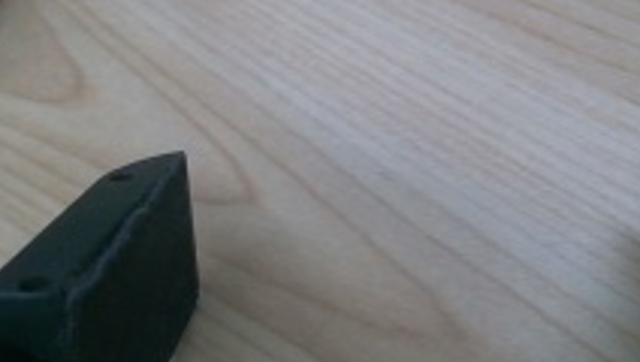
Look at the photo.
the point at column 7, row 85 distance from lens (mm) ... 128
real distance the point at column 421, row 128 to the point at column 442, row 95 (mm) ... 8
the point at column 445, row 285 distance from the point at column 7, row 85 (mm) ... 89
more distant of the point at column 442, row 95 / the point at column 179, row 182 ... point at column 442, row 95
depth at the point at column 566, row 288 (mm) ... 102
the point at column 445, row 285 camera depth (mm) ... 104
